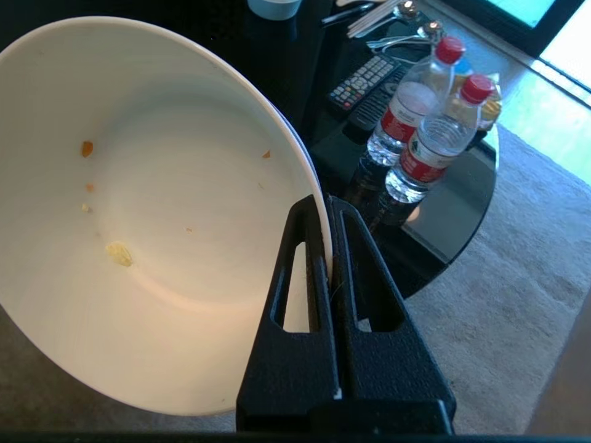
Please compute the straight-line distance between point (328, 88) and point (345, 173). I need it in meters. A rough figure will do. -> My estimate is 0.18 m.
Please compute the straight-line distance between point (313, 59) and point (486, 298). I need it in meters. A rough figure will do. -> My estimate is 0.75 m.
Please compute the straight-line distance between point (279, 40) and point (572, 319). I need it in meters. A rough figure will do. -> My estimate is 1.02 m.
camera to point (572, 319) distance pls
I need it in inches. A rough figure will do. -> Close to 42 in.
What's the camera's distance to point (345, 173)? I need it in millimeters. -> 620 mm or so.
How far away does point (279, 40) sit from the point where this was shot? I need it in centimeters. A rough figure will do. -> The depth is 75 cm.
